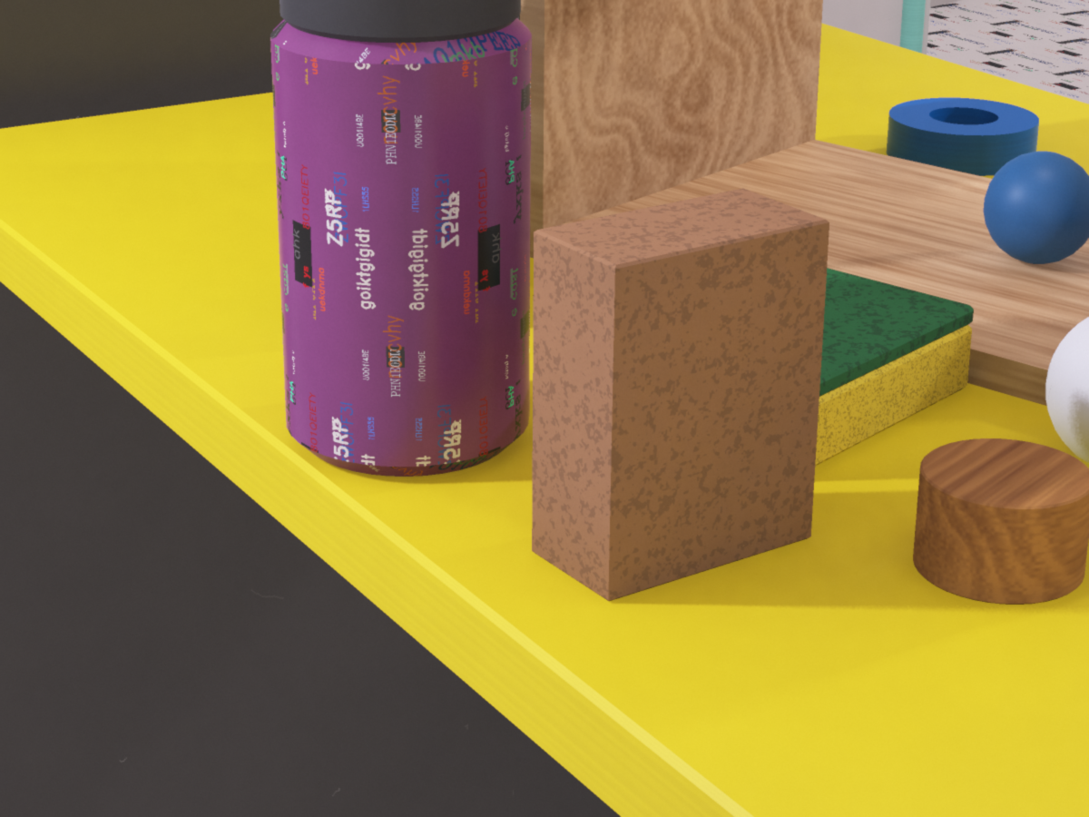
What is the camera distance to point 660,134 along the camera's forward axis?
3.009 feet

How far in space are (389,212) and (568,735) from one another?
168 mm

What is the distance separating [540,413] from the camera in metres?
0.613

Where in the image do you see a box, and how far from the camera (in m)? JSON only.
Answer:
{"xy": [675, 388], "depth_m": 0.594}

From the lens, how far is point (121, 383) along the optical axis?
827 millimetres

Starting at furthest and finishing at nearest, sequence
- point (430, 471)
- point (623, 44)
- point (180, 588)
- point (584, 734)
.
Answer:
point (180, 588), point (623, 44), point (430, 471), point (584, 734)

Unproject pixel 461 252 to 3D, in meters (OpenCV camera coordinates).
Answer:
(-0.025, -0.046, 0.654)

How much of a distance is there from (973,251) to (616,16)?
169mm

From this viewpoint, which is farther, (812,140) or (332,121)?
(812,140)

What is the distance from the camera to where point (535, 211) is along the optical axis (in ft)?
2.872

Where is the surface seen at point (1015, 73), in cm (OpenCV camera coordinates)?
(111.6, -79.5, 519.8)

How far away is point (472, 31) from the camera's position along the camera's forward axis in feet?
2.083

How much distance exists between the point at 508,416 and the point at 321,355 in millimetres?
63

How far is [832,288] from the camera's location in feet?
2.491

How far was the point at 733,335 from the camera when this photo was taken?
1.967 ft

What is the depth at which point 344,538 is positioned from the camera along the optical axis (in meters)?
0.674

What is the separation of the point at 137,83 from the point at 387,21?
0.534 meters

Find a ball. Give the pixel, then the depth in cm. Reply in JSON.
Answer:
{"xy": [1038, 207], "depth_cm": 81.5}

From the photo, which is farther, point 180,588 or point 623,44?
point 180,588
